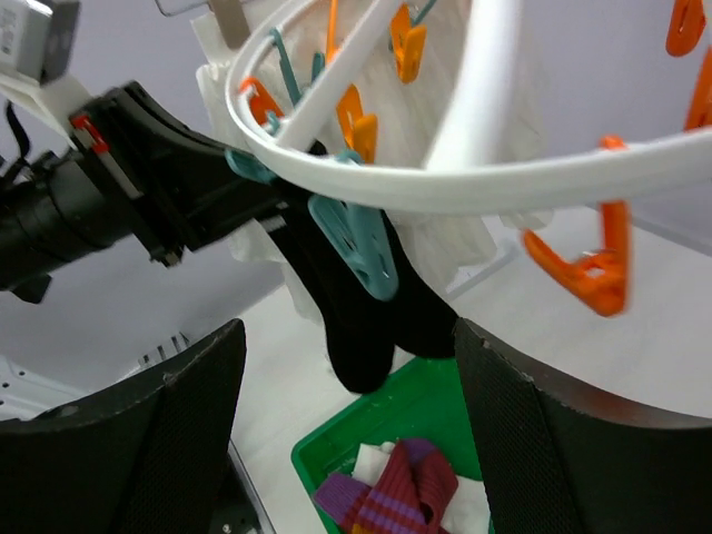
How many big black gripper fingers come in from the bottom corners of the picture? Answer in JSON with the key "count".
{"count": 2}
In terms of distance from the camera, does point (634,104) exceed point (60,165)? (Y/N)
Y
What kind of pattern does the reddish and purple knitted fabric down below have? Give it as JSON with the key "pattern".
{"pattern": "stripes"}
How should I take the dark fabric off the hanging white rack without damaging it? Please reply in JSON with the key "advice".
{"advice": "Squeeze the clip open first, then lift the fabric away gently instead of pulling on it."}
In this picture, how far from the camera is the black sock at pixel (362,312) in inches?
14.1 inches
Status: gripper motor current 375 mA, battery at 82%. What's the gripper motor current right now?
375 mA
